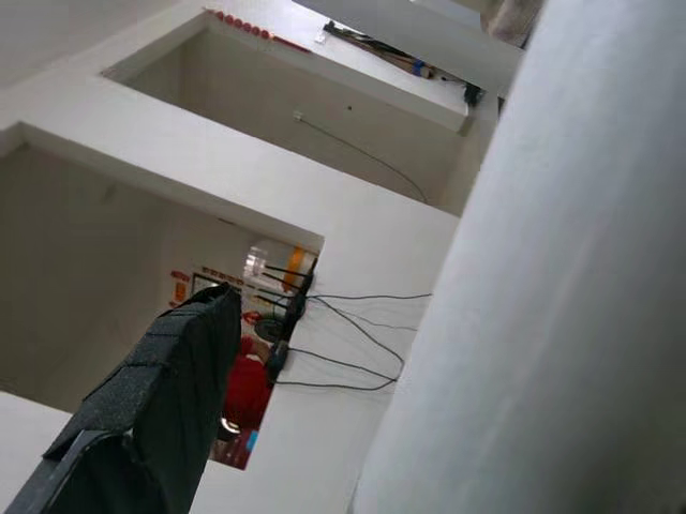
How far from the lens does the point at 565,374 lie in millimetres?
68

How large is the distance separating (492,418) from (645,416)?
0.02m

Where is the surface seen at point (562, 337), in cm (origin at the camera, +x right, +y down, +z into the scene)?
(3.5, 1.3, 6.9)

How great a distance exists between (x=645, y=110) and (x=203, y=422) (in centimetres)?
9.1

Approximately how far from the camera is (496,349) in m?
0.08

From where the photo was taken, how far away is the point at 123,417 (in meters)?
0.06

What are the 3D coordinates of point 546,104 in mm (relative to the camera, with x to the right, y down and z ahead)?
(38, -28, 80)

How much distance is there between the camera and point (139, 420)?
2.41 inches

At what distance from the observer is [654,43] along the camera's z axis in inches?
2.53

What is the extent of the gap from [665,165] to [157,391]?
83 mm

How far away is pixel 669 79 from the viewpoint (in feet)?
0.21

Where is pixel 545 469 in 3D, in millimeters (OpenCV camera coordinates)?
(32, 34, 69)

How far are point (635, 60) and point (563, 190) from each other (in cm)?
2.1

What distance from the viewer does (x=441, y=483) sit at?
7.7 centimetres

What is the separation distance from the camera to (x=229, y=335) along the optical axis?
0.10m

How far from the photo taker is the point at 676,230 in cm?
6.2

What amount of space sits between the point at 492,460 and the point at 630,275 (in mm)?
37
